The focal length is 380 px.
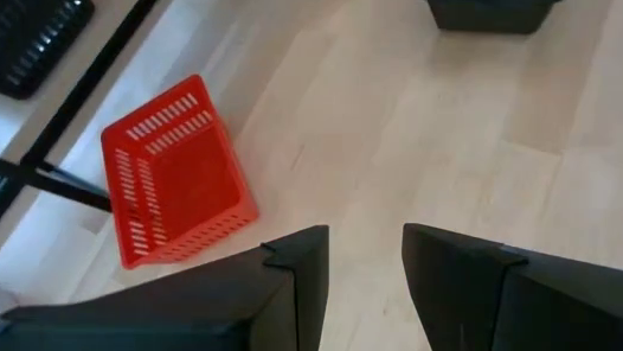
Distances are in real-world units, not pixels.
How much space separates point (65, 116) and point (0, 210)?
132 millimetres

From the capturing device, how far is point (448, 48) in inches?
14.80

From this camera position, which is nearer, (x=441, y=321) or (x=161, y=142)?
(x=441, y=321)

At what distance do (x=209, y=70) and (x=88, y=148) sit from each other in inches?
6.64

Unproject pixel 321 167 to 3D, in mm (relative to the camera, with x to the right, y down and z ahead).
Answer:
(10, -7, 355)

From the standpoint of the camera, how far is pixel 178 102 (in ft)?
1.257

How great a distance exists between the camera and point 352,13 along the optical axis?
435 millimetres

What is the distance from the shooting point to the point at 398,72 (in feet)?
1.244

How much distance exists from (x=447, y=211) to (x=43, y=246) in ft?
1.324

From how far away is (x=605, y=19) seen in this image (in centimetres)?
34.1

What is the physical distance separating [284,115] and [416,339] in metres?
0.241

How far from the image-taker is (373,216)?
1.048ft

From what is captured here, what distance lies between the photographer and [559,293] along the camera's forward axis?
1.87 inches

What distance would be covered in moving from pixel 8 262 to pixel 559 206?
0.523 m

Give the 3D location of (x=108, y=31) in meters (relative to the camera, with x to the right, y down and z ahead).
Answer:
(-0.156, -0.110, 0.299)

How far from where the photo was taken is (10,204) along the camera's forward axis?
1.484 feet

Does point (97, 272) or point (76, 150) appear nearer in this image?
point (97, 272)

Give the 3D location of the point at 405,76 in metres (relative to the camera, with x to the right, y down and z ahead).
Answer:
(0.093, -0.097, 0.375)

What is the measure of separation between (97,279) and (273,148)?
0.679 ft

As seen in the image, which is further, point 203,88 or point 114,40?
point 114,40

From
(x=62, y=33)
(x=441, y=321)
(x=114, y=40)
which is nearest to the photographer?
(x=441, y=321)

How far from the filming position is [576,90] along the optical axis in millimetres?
318

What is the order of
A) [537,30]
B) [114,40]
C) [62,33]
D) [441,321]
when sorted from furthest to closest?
[114,40] → [537,30] → [62,33] → [441,321]
